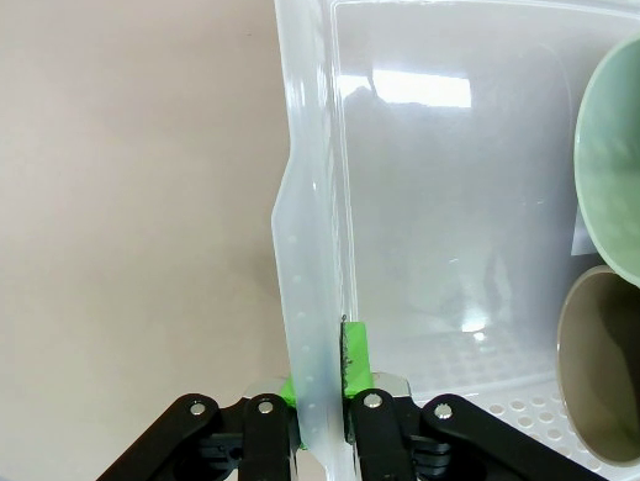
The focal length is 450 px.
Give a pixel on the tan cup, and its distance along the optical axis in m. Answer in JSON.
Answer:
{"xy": [622, 363], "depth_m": 0.186}

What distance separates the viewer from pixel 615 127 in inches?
6.51

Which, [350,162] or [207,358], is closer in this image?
[350,162]

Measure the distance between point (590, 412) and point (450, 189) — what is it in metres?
0.132

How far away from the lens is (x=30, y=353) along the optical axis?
0.263 m

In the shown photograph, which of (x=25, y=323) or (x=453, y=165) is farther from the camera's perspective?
(x=25, y=323)

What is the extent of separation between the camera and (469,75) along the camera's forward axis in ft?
0.589

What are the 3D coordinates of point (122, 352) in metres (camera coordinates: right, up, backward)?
(-0.121, -0.069, -0.250)

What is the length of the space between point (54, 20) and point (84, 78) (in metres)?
0.039

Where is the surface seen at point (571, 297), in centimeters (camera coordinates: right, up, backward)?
(12.4, -2.9, -19.6)

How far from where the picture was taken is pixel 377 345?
22.6cm

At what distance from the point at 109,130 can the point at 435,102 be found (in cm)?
15.7

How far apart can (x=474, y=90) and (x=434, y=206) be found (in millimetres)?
56

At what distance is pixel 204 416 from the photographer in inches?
3.89

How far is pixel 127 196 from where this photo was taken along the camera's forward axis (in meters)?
0.214

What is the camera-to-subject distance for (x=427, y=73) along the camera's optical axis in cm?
18.0

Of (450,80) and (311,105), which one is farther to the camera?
(450,80)

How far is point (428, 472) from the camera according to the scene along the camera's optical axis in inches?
3.86
